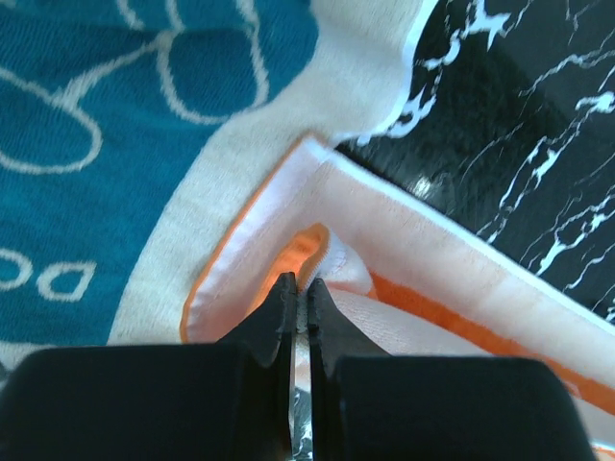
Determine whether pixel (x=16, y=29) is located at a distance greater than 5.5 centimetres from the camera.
yes

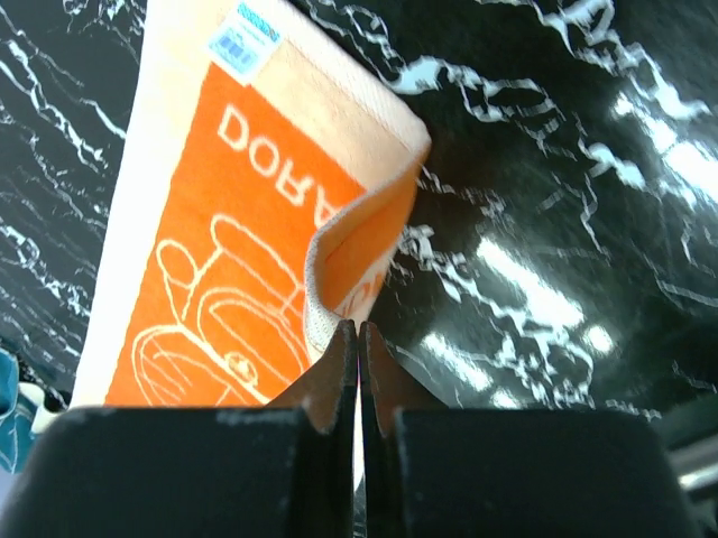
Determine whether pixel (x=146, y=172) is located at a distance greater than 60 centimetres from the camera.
no

